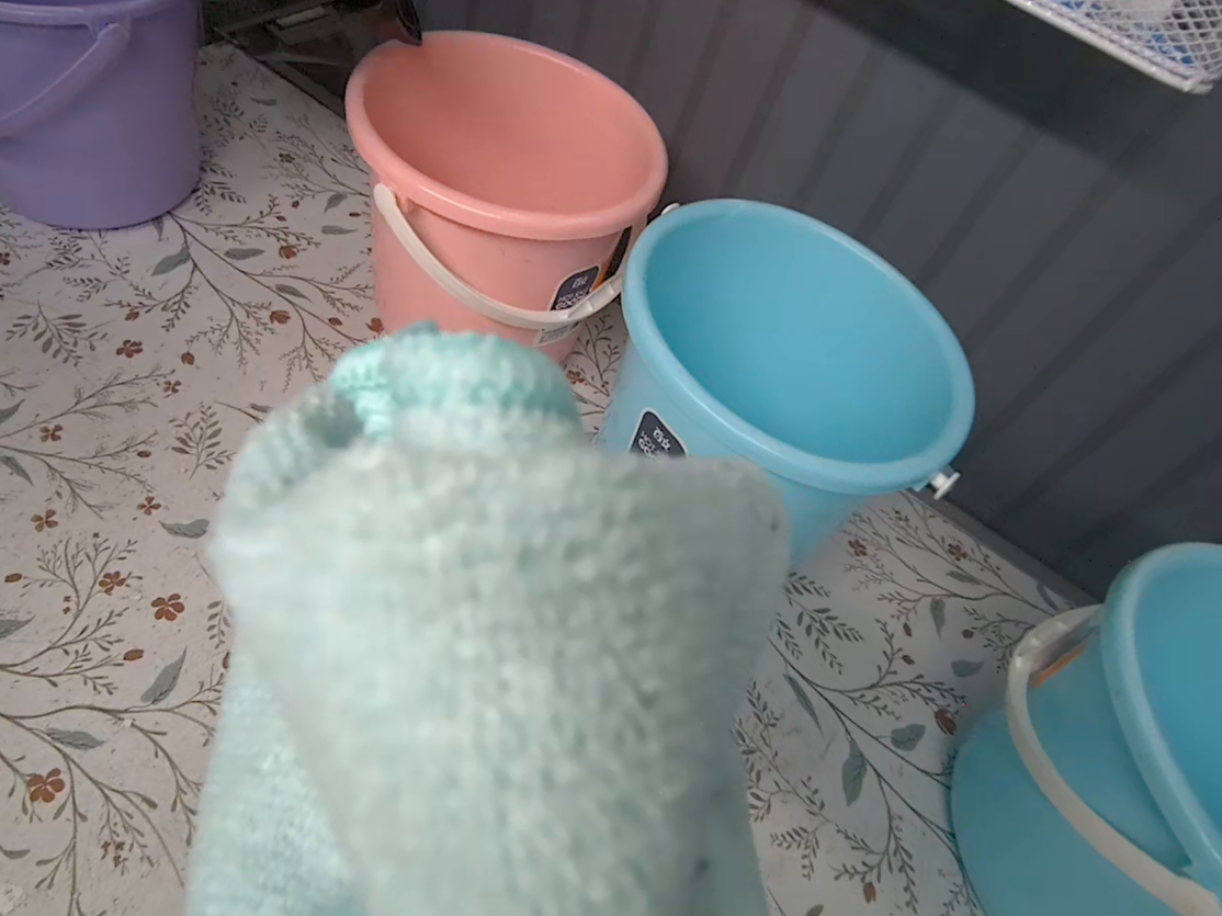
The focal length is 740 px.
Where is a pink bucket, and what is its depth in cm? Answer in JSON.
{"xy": [516, 154], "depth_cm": 59.7}
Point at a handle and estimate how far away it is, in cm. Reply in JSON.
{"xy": [1174, 889], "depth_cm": 30.9}
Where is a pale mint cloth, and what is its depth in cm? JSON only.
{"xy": [472, 848], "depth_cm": 5.4}
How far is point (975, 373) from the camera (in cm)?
59.7
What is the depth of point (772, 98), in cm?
57.3
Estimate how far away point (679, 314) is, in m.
0.50
